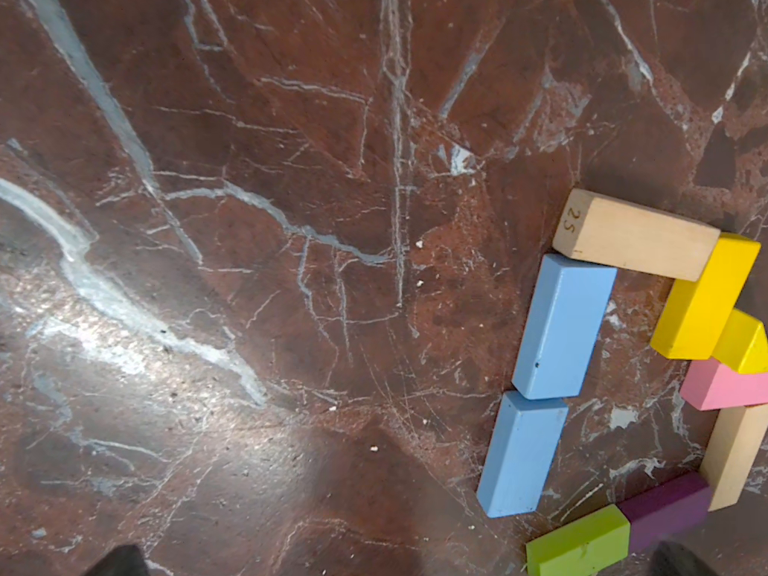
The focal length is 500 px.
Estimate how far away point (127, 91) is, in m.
0.146
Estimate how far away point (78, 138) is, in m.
0.146
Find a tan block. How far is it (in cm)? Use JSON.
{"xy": [621, 234], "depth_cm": 20.7}
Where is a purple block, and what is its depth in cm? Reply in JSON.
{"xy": [665, 510], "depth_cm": 30.0}
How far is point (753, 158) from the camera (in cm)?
23.3
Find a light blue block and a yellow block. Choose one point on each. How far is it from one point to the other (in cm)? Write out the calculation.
Light blue block: pixel (566, 305), depth ≈ 21.1 cm
Yellow block: pixel (695, 315), depth ≈ 24.1 cm
Gap across the image ≈ 7.2 cm
Depth gap = 24.1 - 21.1 = 3.0 cm
Distance = √(gap across the image² + depth gap²) = √(7.2² + 3.0²) = 7.8 cm
